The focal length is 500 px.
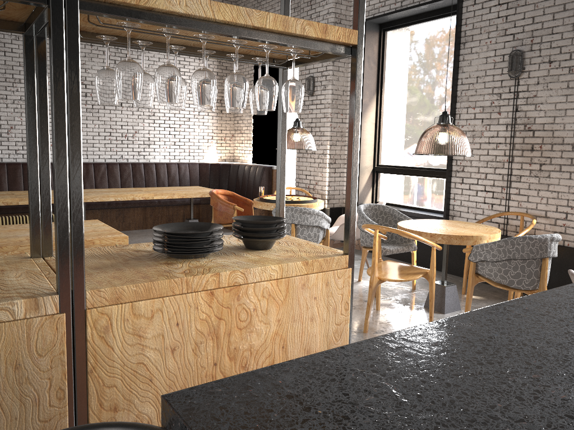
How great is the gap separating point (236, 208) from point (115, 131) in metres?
4.02

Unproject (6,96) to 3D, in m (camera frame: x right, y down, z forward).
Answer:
(-4.59, -1.78, 8.13)

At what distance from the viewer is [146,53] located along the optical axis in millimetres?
9326

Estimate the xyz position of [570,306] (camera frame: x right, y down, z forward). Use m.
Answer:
(0.84, 0.30, 1.47)

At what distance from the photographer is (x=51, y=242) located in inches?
82.1

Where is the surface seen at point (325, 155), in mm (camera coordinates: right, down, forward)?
(582, -742, 7527)

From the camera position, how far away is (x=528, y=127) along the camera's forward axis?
526cm

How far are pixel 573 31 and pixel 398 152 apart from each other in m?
2.78

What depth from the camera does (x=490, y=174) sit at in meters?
5.66

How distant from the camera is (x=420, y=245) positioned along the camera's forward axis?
21.3 feet

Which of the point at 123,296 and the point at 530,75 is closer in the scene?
the point at 123,296

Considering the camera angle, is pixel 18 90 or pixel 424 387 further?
pixel 18 90

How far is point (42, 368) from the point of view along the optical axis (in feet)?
5.15

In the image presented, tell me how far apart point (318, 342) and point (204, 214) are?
727cm

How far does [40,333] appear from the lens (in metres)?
1.55

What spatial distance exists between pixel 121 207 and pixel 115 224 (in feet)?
1.03

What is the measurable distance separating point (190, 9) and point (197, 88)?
31cm

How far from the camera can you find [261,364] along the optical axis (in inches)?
80.8

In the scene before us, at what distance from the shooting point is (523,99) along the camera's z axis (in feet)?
17.4

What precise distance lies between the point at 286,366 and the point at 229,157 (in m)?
9.72

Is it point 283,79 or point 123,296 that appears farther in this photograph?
point 283,79

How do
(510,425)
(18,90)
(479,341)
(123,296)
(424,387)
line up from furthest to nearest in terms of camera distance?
1. (18,90)
2. (123,296)
3. (479,341)
4. (424,387)
5. (510,425)

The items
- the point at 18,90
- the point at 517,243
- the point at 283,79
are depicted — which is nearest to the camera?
the point at 283,79
